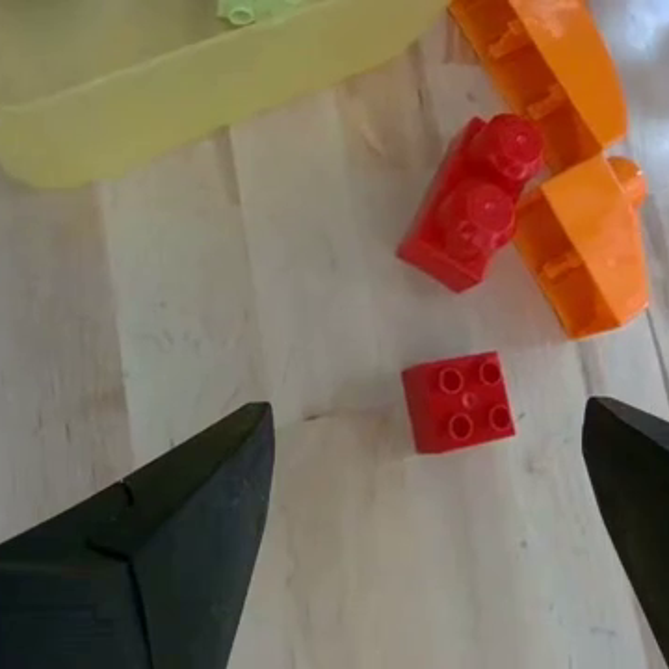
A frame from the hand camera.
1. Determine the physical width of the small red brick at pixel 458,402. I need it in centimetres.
3.5 cm.
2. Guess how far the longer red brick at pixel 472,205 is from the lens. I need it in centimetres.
21.0 cm.
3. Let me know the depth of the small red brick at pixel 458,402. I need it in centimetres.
21.2 cm.
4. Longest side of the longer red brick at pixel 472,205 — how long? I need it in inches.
2.7 in.
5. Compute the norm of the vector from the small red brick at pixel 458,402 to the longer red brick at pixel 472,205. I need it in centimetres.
6.9 cm.
